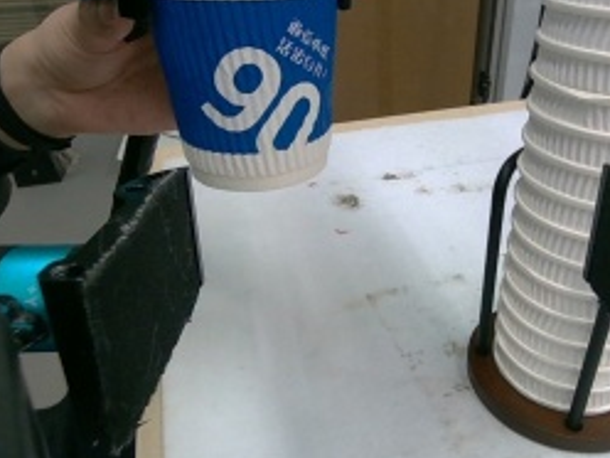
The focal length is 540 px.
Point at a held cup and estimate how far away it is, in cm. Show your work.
Position in the image: (254, 70)
Endpoints: (163, 62), (333, 62)
Apparent span = 333 − 163 = 170 px
Physical span ≈ 5.9 cm
Distance from the camera = focal length × physical span / apparent span = 540 × 5.9 / 170 = 18.7 cm
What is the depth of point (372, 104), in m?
2.089
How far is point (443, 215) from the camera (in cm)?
47.5
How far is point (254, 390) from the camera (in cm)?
30.7
